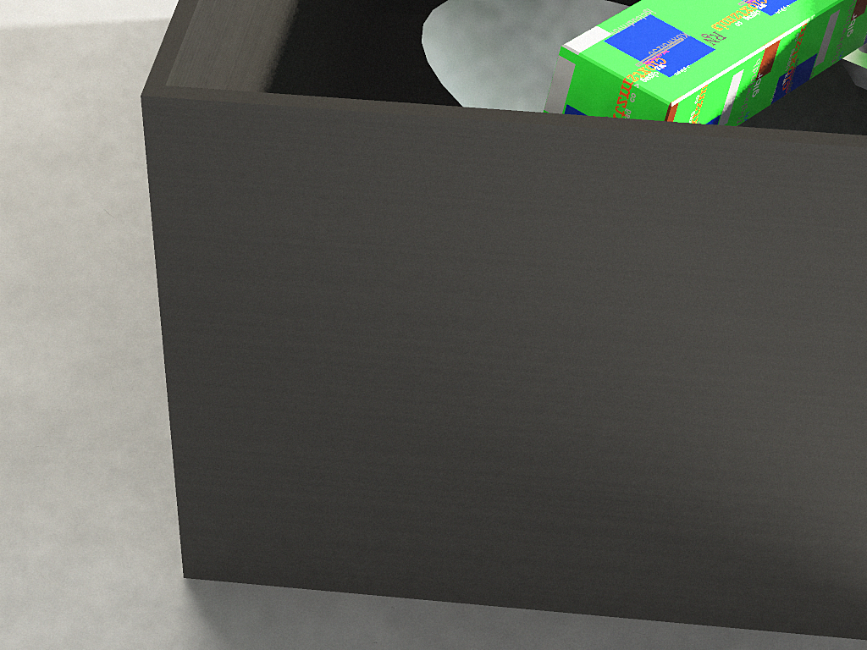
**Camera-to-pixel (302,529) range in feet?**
4.3

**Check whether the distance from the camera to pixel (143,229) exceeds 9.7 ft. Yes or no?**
no

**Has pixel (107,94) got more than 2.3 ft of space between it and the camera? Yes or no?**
yes

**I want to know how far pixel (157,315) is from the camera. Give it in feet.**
4.8

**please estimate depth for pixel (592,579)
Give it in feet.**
4.2

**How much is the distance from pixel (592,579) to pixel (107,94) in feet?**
1.3

